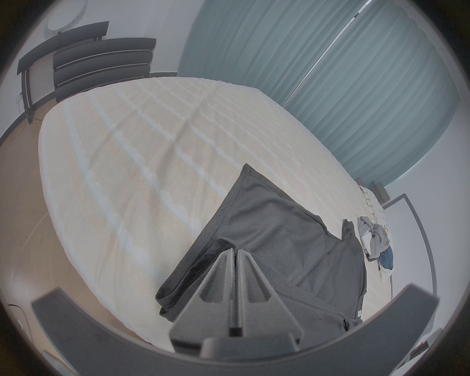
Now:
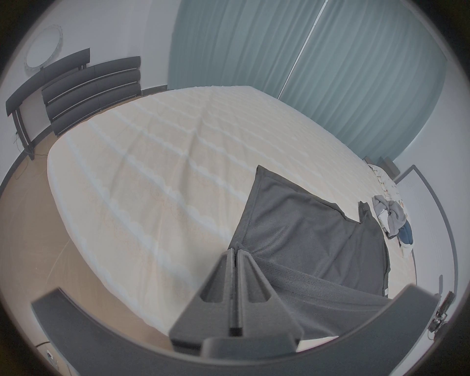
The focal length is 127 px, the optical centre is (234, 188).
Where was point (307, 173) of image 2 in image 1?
[296, 182]
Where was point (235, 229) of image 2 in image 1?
[206, 224]
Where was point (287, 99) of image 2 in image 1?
[292, 109]
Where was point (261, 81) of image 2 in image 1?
[269, 86]
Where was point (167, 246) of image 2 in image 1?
[131, 227]
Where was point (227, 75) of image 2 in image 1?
[237, 74]
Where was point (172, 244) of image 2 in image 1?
[137, 226]
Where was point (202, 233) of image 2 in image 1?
[171, 221]
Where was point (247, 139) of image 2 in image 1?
[240, 137]
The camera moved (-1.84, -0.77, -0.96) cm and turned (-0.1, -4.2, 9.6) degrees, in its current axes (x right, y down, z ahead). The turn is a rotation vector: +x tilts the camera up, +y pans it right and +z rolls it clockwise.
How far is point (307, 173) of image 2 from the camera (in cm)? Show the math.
In image 1: (296, 182)
Lens distortion: too large to triangulate
Estimated depth: about 34.1 cm
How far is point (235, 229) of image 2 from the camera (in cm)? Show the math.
In image 1: (206, 224)
Lens distortion: small
With the camera's turn undone = (206, 224) rotated by (0.1, 4.2, -9.6) degrees = (222, 227)
Disparity in x = 222 - 235 = -13 px
Pixels from centre = 222 - 234 = -12 px
Depth = (focal length * move right - pixels from centre * move ahead) / disparity = (127 * (-1.84) - (-12) * (-0.96)) / (-13) = (-233.68 - 11.52) / (-13) = -245.2 / (-13) = 18.9 cm
